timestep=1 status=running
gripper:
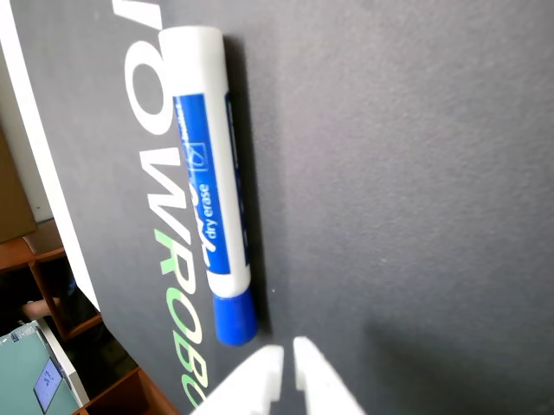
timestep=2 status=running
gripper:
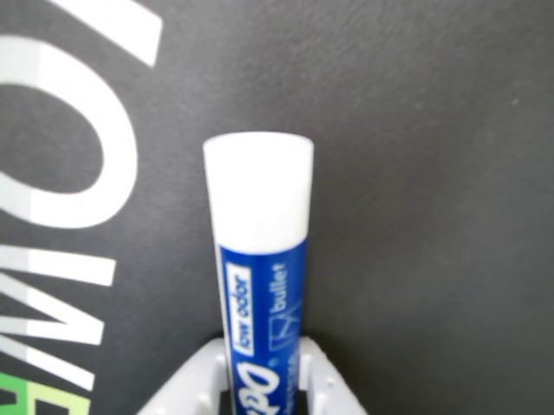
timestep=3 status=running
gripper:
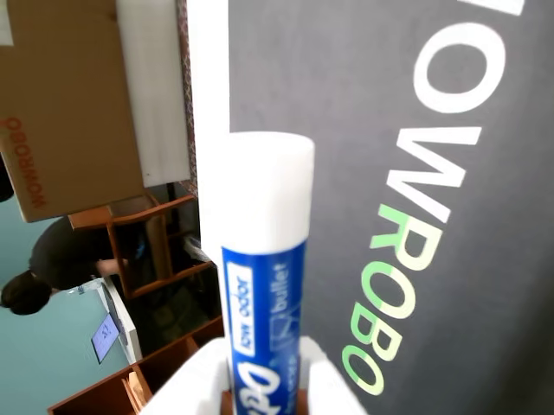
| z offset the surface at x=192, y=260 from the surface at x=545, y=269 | 175 centimeters |
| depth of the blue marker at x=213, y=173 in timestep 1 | 10 centimeters |
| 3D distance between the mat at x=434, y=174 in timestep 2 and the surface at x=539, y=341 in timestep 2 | 7 centimeters |
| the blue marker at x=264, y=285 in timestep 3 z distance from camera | 7 centimeters |
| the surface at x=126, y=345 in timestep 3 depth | 164 centimeters |
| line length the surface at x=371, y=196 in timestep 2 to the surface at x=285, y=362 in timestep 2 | 4 centimeters |
